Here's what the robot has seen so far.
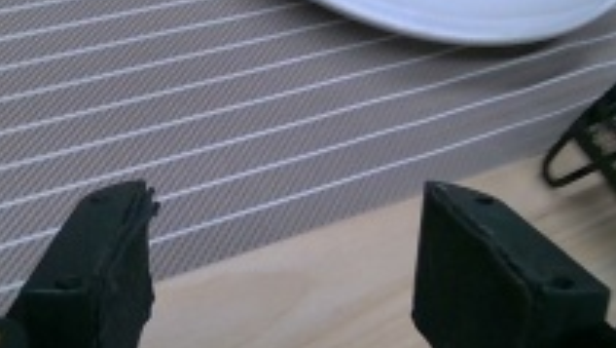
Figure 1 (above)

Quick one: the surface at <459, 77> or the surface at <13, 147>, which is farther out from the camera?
The surface at <459, 77>.
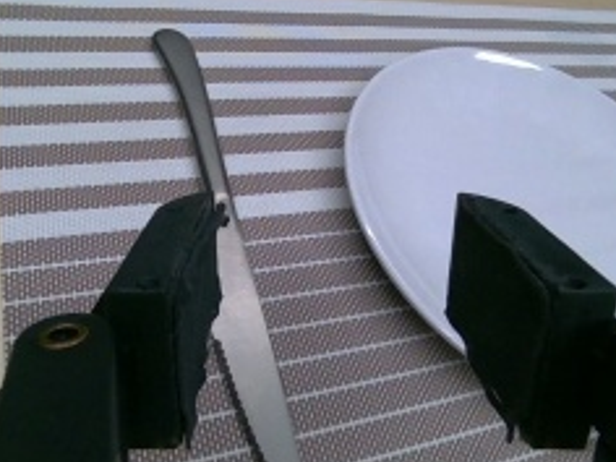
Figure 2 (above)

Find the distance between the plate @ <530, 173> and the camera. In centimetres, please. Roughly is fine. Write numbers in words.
Twenty-nine centimetres.
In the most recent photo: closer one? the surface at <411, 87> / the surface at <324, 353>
The surface at <324, 353>.
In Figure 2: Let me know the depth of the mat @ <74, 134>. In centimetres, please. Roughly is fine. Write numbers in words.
Twenty-four centimetres.
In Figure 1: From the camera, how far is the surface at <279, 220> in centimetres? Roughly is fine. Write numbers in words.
Twenty centimetres.
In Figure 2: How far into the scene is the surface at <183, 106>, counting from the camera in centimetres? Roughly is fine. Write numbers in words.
Twenty-six centimetres.
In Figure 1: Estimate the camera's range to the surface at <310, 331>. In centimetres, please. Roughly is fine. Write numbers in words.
Eighteen centimetres.
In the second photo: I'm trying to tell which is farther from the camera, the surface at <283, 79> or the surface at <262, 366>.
The surface at <283, 79>.
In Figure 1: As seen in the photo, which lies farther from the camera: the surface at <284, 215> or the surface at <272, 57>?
The surface at <272, 57>.
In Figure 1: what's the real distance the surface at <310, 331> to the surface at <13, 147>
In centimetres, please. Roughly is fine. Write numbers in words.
Eleven centimetres.
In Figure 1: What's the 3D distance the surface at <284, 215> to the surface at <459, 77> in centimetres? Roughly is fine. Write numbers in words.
Nine centimetres.
